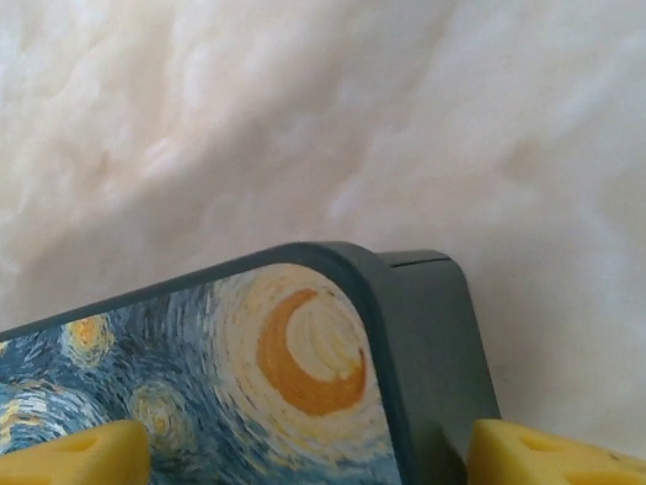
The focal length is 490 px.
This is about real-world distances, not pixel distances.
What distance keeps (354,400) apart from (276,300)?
2.0cm

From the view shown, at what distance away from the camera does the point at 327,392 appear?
7.6 centimetres

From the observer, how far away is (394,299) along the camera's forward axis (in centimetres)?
7.9

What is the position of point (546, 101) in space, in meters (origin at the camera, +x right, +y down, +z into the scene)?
(0.058, -0.037, 0.129)

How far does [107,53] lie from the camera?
20.7 cm

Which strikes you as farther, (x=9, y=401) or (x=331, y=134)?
(x=331, y=134)

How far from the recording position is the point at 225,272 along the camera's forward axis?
83mm

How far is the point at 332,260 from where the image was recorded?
0.075 m

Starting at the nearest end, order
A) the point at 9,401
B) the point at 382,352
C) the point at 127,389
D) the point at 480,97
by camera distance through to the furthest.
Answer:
the point at 382,352 < the point at 127,389 < the point at 9,401 < the point at 480,97

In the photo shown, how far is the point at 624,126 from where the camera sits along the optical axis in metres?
0.121

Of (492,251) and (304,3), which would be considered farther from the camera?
(304,3)

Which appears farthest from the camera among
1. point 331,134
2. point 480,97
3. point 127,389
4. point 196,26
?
point 196,26

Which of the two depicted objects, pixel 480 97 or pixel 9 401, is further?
pixel 480 97

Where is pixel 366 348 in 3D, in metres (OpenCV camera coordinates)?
(0.006, 0.016, 0.073)

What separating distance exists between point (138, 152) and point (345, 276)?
0.505 feet

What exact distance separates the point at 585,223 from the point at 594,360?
35 mm

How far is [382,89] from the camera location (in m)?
0.150

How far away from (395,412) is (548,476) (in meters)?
0.023

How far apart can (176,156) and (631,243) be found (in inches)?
6.03

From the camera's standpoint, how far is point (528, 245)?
0.131 m

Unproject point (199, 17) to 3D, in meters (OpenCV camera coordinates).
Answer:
(-0.046, -0.085, 0.183)

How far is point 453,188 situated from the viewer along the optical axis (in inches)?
5.52

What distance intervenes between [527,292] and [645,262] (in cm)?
2.8
